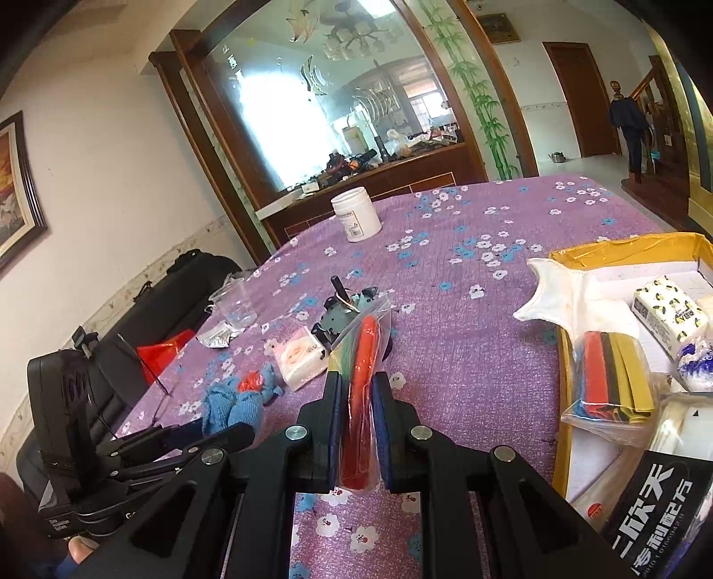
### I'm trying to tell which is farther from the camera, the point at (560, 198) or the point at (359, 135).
My answer is the point at (359, 135).

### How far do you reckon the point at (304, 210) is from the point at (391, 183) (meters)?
I get 0.509 m.

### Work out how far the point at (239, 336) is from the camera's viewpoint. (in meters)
The point at (239, 336) sits about 0.459 m away.

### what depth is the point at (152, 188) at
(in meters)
The point at (152, 188) sits about 1.285 m away.

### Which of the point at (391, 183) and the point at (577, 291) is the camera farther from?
The point at (391, 183) sits farther back.

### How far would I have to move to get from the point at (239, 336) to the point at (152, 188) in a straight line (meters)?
I get 1.585 m.

